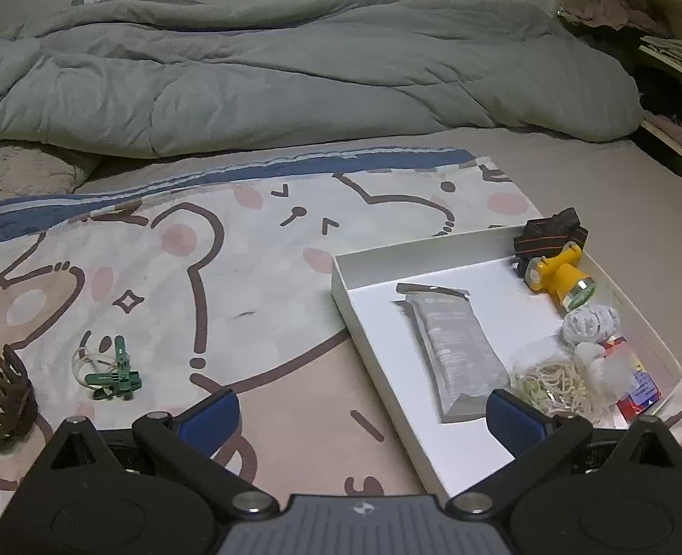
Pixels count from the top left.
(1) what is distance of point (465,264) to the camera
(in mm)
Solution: 423 mm
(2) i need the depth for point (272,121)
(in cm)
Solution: 59.3 cm
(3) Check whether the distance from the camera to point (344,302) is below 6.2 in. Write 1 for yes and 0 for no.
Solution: 0
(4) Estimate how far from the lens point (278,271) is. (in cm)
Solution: 39.2 cm
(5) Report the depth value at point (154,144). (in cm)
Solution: 54.4 cm
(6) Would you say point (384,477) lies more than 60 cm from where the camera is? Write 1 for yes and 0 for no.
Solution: 0
